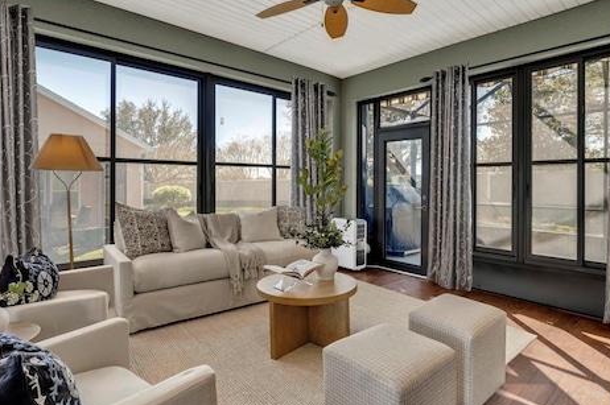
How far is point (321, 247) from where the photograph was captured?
2.73 metres

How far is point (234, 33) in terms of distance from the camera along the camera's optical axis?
4011 millimetres

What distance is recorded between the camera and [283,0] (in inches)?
127

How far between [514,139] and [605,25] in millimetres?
1189

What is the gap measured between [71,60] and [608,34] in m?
4.74

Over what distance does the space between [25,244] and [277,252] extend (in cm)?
207

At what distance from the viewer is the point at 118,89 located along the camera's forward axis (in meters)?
3.76

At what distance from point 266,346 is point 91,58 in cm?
308

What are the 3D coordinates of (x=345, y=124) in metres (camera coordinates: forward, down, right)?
(5.50, -1.17, 0.62)

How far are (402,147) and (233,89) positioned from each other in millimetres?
2296

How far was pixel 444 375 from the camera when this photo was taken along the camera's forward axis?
1.62m

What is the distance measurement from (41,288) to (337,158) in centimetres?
197

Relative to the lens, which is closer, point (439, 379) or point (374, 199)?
point (439, 379)

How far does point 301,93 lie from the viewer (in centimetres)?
489

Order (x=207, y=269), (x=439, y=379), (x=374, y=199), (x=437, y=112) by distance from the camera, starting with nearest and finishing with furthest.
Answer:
(x=439, y=379) → (x=207, y=269) → (x=437, y=112) → (x=374, y=199)

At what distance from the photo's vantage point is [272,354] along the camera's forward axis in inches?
99.6

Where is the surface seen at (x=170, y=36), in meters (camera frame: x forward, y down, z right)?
(3.86, -1.72, -1.37)

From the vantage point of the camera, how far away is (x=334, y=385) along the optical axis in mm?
1673

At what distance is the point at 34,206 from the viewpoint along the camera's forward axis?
3188 mm

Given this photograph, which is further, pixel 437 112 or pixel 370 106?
pixel 370 106

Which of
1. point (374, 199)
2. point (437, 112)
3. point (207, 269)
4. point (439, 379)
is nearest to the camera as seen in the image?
point (439, 379)

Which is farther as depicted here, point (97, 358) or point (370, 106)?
point (370, 106)

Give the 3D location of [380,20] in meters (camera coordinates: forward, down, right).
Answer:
(3.51, -1.77, 0.75)
